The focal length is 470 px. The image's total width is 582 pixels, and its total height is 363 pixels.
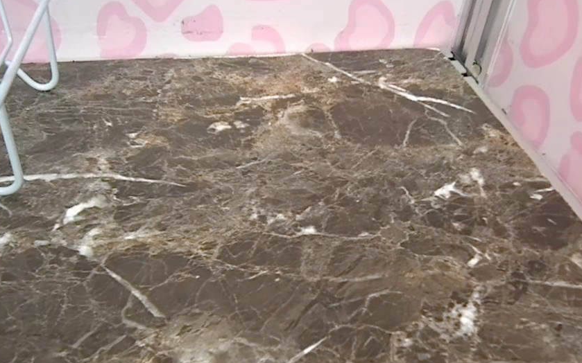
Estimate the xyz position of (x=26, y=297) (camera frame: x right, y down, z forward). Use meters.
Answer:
(-0.126, 0.053, 0.226)

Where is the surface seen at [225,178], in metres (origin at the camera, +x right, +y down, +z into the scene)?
(-0.040, 0.000, 0.297)

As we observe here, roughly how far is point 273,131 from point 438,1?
0.798 ft

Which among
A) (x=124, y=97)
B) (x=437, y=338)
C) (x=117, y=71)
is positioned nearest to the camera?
(x=437, y=338)

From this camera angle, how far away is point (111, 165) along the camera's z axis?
301 mm

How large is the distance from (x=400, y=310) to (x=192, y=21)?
31.6cm

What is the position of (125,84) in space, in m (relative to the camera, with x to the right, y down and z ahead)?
(-0.124, -0.067, 0.371)

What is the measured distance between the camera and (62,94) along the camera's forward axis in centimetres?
35.6

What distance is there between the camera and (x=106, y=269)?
240 mm

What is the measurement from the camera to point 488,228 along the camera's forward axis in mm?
271

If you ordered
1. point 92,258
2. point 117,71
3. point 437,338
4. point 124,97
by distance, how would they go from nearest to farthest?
point 437,338 < point 92,258 < point 124,97 < point 117,71

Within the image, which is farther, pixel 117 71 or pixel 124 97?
pixel 117 71

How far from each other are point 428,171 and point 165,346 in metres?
0.196

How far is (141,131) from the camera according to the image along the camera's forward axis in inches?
12.93

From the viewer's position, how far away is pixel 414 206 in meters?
0.283

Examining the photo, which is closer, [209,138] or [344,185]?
[344,185]

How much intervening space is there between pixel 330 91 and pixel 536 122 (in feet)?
0.654

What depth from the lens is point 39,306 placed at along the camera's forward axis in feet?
0.728

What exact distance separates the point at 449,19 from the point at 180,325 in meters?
0.401

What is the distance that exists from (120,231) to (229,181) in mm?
70

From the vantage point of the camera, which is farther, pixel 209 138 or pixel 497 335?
pixel 209 138

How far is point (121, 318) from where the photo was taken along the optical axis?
21.9 cm

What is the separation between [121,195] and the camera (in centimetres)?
28.1
